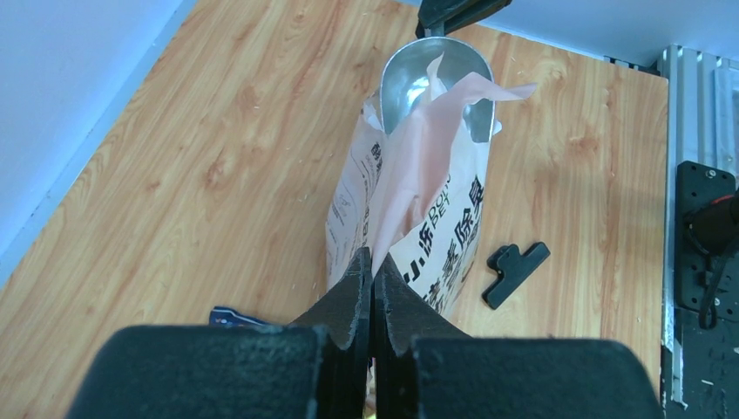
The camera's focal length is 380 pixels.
(1) How far from the metal scoop at 414,83 is the surface at 50,159?
Solution: about 17.8 inches
(2) The surface at 187,270 or the metal scoop at 414,83, which one's closer?
Solution: the metal scoop at 414,83
(3) Which is closer to where the photo was taken from, the surface at 647,38 or the surface at 186,202?
Solution: the surface at 186,202
(4) what depth is the surface at 522,135 at
Solution: about 19.9 inches
(5) depth from camera for the surface at 666,94
Solution: about 21.6 inches
